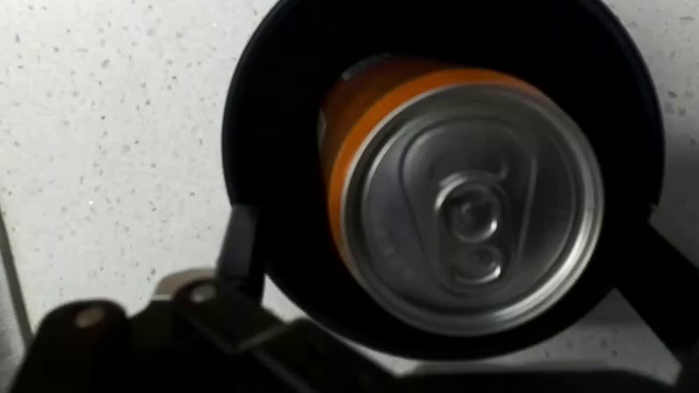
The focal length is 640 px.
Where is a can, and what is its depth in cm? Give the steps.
Location: (460, 163)
Endpoints: (326, 196), (603, 196)
Size in pixels = 603 - 326 = 277 px
Actual size: about 5.8 cm
Depth = focal length * actual size / size in pixels = 640 * 5.8 / 277 = 13.4 cm
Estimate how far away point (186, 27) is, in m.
0.261
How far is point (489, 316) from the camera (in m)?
0.140
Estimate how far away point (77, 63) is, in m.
0.277
